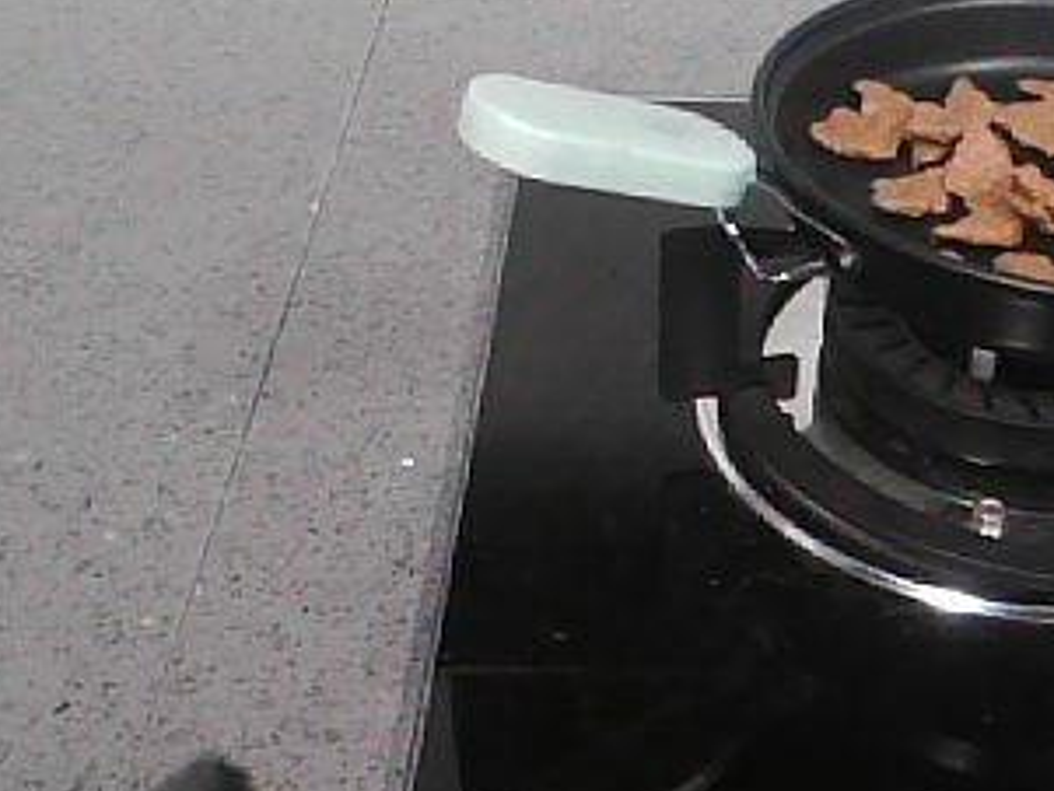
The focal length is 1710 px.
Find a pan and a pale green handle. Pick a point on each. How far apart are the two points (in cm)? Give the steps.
Pan: at (1003, 29), depth ~ 47.6 cm
Pale green handle: at (551, 134), depth ~ 33.5 cm
Gap in the image plane ~ 12.4 cm
Depth gap = 47.6 - 33.5 = 14.1 cm
Straight-line distance = sqrt(gap in the image plane**2 + depth gap**2) = sqrt(12.4**2 + 14.1**2) = 18.8 cm
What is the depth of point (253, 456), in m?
0.451
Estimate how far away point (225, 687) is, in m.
0.389
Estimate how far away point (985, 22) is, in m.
0.475
